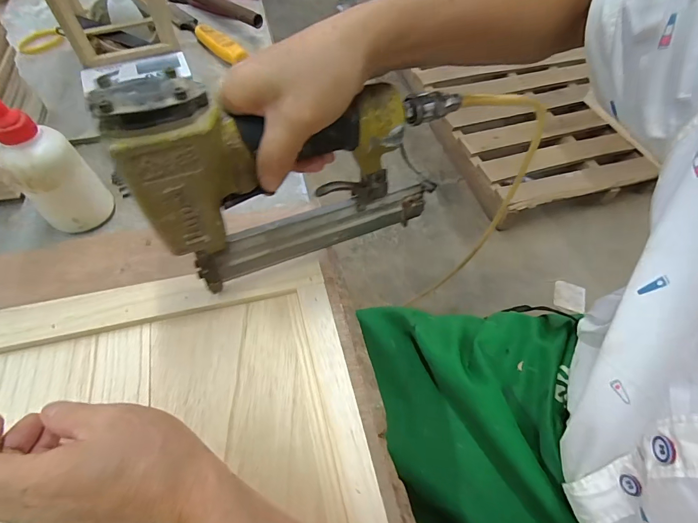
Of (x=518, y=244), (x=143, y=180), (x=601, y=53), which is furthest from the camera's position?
(x=518, y=244)

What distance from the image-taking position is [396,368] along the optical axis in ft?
1.332

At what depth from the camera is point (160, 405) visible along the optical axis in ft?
0.927

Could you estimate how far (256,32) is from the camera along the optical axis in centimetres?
58.5

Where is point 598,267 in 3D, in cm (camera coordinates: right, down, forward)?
(81.2, 2.0, 121.6)

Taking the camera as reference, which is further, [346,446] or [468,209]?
[468,209]

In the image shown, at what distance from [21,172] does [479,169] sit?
129.3cm

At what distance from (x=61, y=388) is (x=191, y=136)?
22.6 cm

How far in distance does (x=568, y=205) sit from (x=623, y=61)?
1285 millimetres

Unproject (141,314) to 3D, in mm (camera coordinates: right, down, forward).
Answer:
(-175, 44, 314)

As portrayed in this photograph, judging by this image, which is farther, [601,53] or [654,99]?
[601,53]

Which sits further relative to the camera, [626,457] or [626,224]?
[626,224]

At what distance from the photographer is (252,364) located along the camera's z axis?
30.7cm

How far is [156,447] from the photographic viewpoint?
21.5cm

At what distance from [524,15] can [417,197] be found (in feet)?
0.508

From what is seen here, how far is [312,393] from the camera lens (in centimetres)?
29.3

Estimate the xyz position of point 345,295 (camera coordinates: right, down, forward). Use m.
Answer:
(-0.003, 0.034, 0.371)

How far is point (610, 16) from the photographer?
0.243 m

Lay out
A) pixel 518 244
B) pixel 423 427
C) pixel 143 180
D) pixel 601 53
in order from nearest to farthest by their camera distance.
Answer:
pixel 143 180, pixel 601 53, pixel 423 427, pixel 518 244

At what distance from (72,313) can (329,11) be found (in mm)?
2268

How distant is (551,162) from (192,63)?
4.456 ft

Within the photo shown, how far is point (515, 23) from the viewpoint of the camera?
270mm

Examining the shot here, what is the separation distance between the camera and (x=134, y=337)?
0.312 meters
